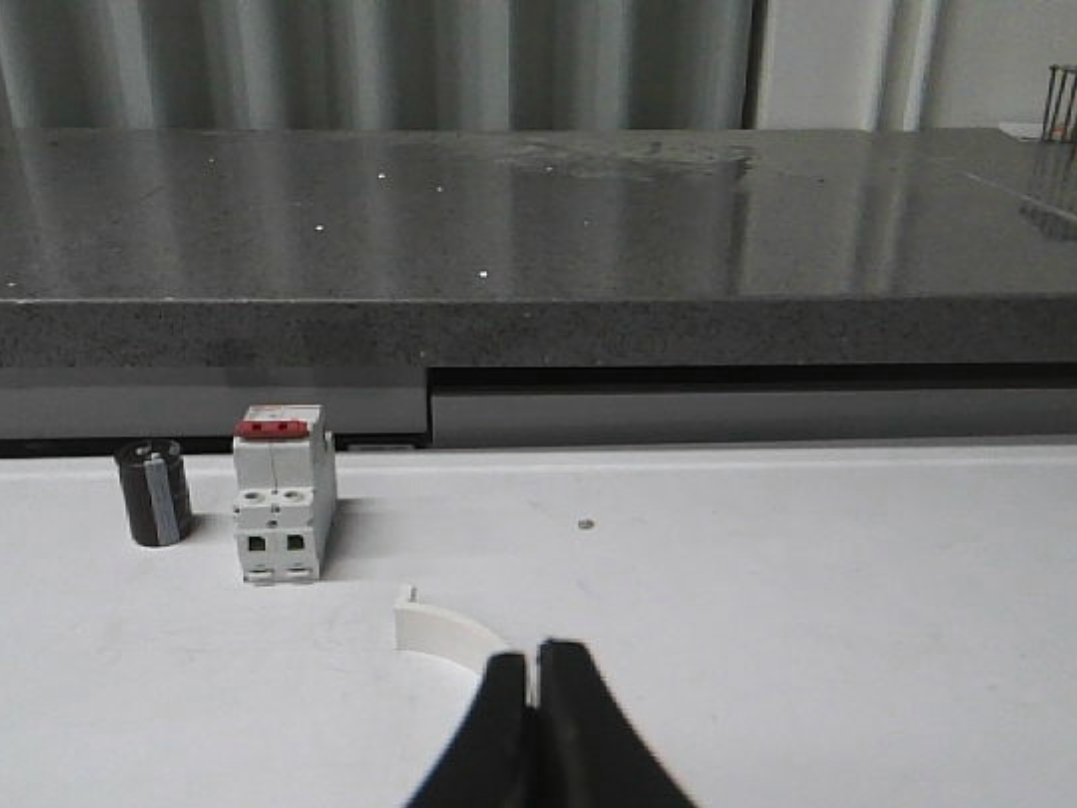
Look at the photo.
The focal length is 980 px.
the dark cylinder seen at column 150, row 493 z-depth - 46.9 cm
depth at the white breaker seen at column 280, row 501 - 43.6 cm
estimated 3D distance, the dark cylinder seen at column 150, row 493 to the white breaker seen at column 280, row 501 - 7.8 cm
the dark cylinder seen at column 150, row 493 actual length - 5.1 cm
